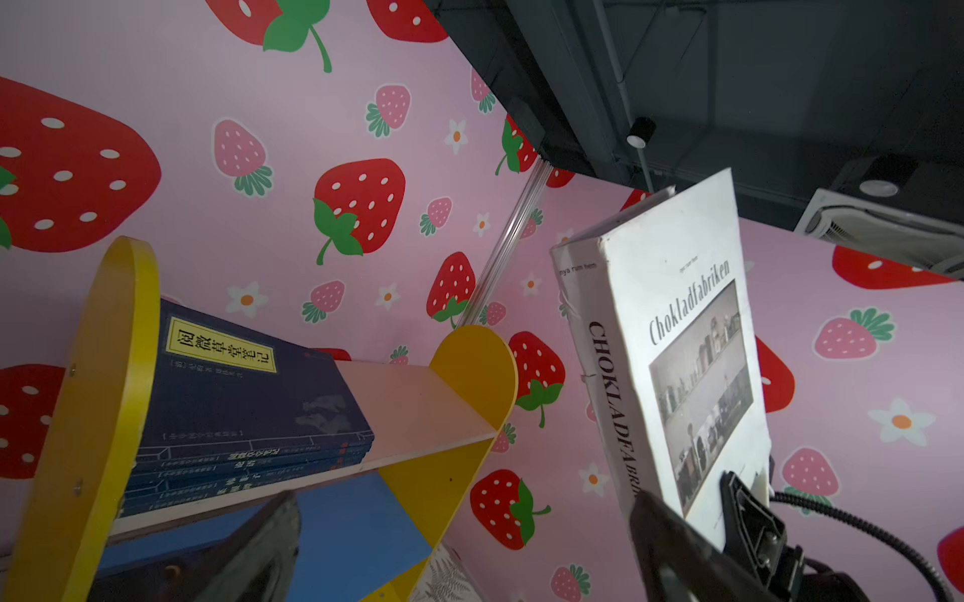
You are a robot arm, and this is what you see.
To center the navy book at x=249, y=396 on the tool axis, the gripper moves 19.0cm left and 10.3cm down.
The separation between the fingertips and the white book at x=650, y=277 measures 16.9cm.
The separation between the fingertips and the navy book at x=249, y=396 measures 27.9cm.
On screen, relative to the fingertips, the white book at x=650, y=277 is higher.
